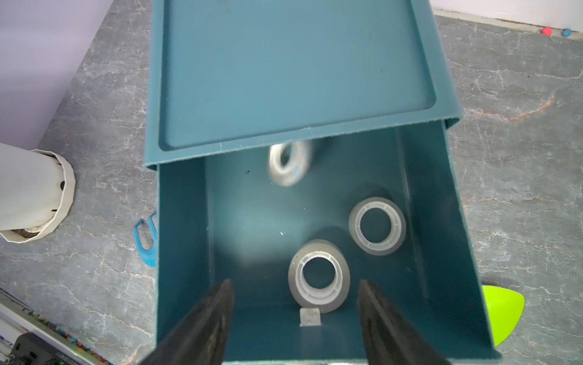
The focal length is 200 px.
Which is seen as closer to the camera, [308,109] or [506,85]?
[308,109]

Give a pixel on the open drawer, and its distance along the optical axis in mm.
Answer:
(182,236), 146 mm

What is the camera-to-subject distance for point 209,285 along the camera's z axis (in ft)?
0.565

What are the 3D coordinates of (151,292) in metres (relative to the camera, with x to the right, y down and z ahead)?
(-0.233, 0.176, 0.338)

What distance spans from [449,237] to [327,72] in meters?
0.122

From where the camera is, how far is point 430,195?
14.2 cm

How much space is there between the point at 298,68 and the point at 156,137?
94 millimetres

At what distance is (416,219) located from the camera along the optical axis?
0.162 meters

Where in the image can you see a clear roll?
(288,163)

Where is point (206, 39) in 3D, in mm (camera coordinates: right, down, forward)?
(-57, -85, 135)

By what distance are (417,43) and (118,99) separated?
1.729ft

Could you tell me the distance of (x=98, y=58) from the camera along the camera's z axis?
0.442 meters

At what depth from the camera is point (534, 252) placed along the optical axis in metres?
0.283

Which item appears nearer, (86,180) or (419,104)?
(419,104)

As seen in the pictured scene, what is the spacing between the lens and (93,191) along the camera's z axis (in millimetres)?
386

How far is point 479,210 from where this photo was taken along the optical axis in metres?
0.299

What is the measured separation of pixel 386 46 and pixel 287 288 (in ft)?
0.574

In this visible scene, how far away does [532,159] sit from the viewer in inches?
11.90

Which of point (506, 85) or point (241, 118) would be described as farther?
point (506, 85)
